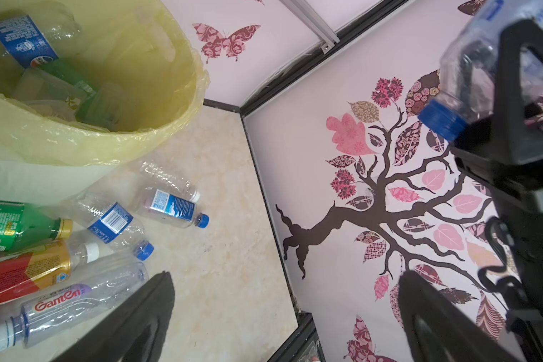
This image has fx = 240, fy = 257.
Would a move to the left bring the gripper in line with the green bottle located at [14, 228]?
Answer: yes
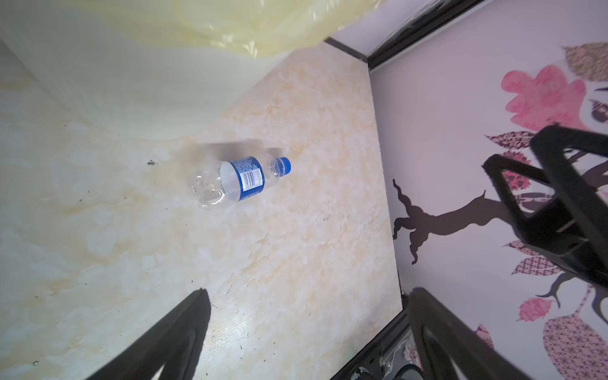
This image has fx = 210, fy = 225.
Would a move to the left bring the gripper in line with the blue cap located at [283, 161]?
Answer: yes
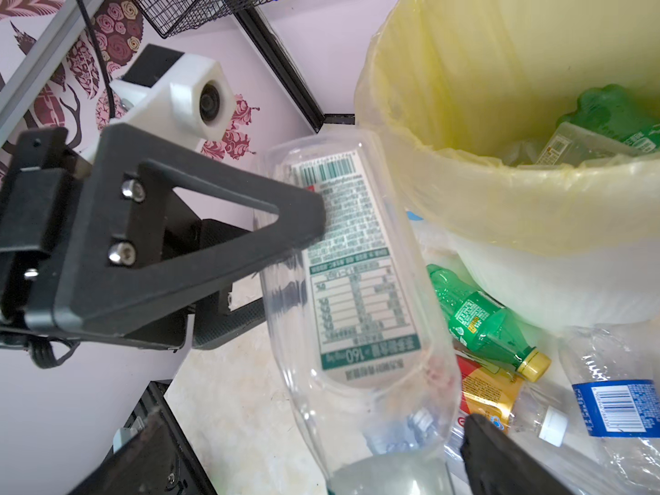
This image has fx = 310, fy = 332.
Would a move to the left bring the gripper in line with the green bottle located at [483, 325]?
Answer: no
